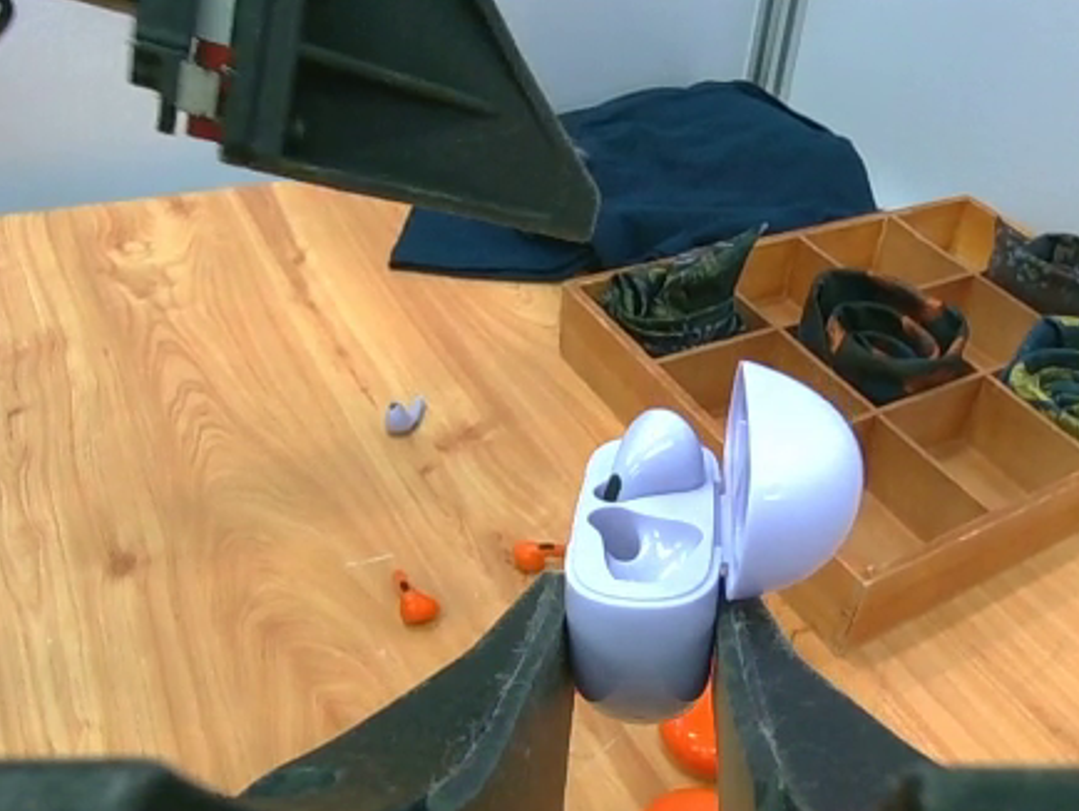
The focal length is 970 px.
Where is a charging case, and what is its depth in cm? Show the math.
Position in the image: (652, 560)
Opposite edges: (573, 651), (817, 393)
Apparent size = √((817 − 573)² + (651 − 393)²) = 355 px
True size ≈ 4.7 cm
Distance = focal length × true size / apparent size = 970 × 4.7 / 355 = 12.8 cm
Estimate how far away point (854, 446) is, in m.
0.13
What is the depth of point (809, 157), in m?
0.75
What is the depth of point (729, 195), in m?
0.74
